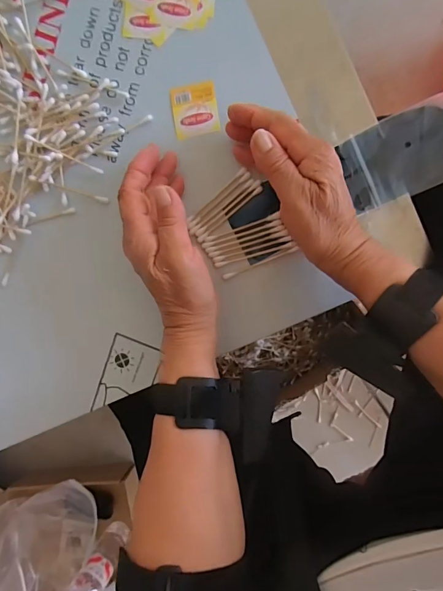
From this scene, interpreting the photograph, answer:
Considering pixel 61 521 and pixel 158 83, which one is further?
pixel 61 521

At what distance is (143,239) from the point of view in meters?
0.281

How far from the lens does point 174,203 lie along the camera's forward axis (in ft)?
0.931

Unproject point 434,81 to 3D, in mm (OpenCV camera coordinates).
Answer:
(390, -391, 715)

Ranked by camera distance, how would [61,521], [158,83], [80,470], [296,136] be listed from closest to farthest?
[296,136] → [158,83] → [61,521] → [80,470]

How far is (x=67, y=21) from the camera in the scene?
1.144 ft

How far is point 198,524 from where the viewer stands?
9.74 inches

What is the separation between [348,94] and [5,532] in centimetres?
99.0

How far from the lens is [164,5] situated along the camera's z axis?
336mm

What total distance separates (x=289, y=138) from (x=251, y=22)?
138 mm

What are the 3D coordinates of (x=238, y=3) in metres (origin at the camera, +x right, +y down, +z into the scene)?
(0.015, -0.246, 0.331)

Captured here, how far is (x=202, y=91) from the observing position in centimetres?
34.0

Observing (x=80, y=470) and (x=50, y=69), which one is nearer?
(x=50, y=69)

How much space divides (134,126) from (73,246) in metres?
0.122

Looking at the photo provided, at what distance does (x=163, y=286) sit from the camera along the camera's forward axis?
10.97 inches

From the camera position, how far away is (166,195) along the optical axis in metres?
0.282

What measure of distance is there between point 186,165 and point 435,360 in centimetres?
25.2

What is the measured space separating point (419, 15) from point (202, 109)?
65.2 centimetres

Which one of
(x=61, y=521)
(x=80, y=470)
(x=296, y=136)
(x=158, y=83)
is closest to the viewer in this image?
(x=296, y=136)

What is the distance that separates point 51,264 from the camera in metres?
0.371

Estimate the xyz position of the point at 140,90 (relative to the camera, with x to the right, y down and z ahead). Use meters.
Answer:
(-0.072, -0.183, 0.348)

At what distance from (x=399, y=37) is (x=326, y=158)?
2.228ft

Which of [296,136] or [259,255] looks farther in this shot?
[259,255]
